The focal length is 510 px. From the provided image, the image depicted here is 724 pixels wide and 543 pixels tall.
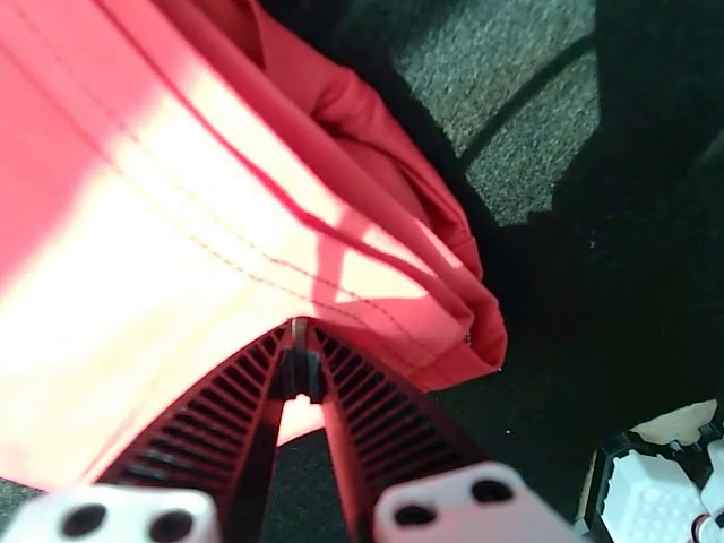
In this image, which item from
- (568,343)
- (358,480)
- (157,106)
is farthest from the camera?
(568,343)

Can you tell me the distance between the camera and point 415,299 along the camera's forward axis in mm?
135

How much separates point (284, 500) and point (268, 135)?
0.160 metres

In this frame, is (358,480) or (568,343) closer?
(358,480)

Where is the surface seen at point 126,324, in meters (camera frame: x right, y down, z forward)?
(-0.064, 0.017, 0.148)

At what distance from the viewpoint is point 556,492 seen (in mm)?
208

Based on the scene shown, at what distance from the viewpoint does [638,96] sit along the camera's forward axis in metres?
0.129

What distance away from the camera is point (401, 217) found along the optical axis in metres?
0.130

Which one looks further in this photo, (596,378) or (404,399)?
(596,378)

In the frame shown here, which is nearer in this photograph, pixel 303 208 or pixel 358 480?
pixel 358 480

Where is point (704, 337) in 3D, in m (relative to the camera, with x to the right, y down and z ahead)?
(0.115, 0.024, 0.167)

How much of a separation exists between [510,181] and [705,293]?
0.246ft

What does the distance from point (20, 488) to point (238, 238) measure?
0.167 metres

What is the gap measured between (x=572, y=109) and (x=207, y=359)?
0.121 m

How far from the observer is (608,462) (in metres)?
0.196

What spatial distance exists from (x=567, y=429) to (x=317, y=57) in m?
0.156

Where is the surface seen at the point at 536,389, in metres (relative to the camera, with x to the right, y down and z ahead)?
(0.066, 0.044, 0.180)

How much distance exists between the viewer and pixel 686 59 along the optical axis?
0.408 ft

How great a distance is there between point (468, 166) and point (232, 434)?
9.1 centimetres

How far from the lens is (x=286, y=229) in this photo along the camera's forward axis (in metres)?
0.125

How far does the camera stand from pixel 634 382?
0.178 meters

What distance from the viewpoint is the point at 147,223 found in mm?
132

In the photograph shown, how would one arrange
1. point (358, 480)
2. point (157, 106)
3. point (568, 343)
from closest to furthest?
point (358, 480) → point (157, 106) → point (568, 343)
